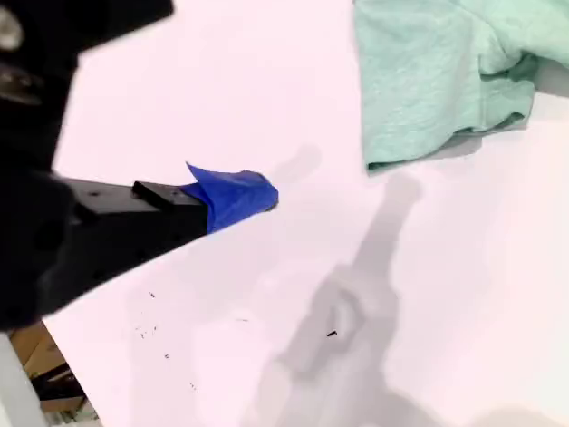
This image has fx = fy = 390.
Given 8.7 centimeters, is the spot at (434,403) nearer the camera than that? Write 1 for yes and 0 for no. 0
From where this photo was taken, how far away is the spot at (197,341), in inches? 8.3
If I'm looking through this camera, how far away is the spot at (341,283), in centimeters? 15.8
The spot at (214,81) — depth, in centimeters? 24.1
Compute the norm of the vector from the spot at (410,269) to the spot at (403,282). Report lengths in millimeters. 6
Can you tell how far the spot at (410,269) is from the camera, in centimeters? 14.0
